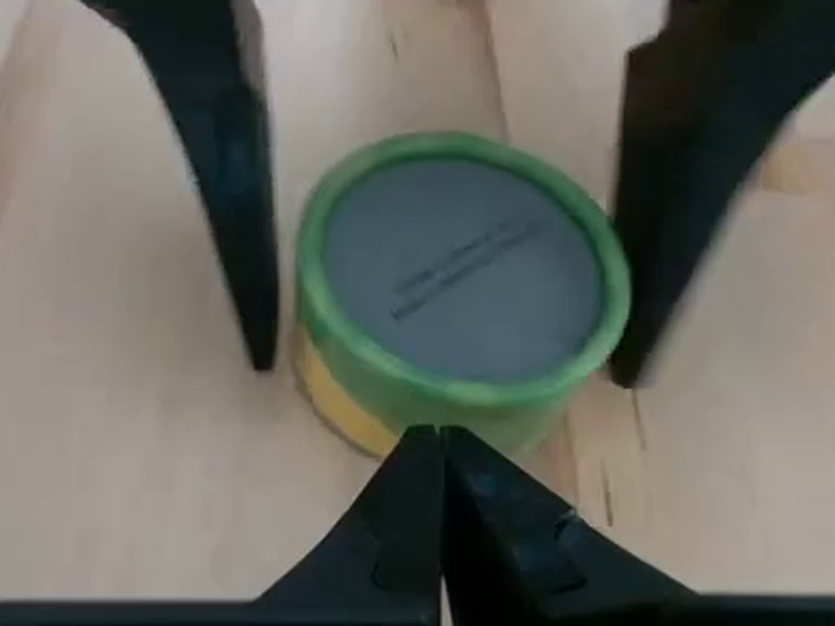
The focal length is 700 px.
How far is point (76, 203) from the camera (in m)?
0.165
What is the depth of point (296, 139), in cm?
18.5
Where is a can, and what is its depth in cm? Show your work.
Location: (460, 290)
Edges: (296, 294), (631, 294)
Apparent span = 631 − 296 = 335 px
True span ≈ 6.1 cm
Depth = focal length × true span / apparent span = 700 × 6.1 / 335 = 12.7 cm
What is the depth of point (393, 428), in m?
0.125
